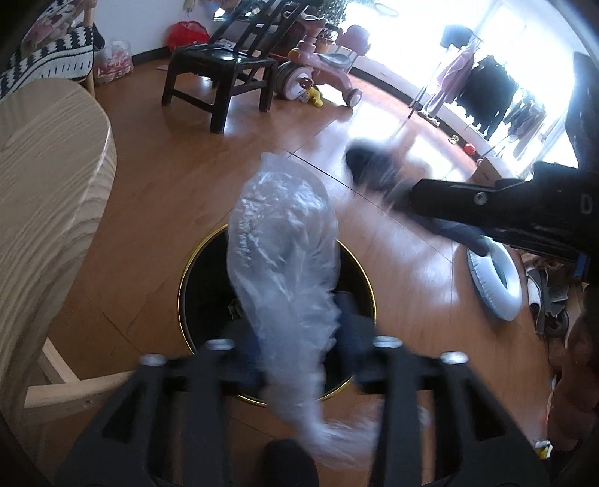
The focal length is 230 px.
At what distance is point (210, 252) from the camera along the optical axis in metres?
0.277

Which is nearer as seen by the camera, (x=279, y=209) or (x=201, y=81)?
(x=279, y=209)

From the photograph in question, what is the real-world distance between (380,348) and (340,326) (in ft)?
0.075

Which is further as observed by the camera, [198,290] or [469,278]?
[469,278]

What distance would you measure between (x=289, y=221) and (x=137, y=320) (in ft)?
1.596

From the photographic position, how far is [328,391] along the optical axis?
22.5 cm

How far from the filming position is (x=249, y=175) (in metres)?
0.708

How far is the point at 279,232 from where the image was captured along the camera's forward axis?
9.9 centimetres

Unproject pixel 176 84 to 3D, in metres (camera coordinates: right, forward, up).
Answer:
(-0.708, 0.941, 0.905)

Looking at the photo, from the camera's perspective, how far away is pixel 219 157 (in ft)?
2.347

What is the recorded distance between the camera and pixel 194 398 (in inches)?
2.00

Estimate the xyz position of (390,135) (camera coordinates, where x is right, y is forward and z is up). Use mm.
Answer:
(618, 1366, 739)

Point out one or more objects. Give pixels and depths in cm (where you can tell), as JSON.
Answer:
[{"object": "white inflatable ring", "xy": [494, 285]}, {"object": "clear crumpled plastic bag", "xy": [285, 255]}, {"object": "light wood table", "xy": [45, 187]}, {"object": "black chair", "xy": [225, 79], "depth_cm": 63.2}, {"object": "pink tricycle", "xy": [318, 71]}]

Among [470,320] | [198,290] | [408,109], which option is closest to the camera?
[198,290]

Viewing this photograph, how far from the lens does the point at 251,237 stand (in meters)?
0.098

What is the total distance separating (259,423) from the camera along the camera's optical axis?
1.174 feet

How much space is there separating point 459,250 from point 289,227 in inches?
44.39

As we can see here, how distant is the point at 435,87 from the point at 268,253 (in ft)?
8.285
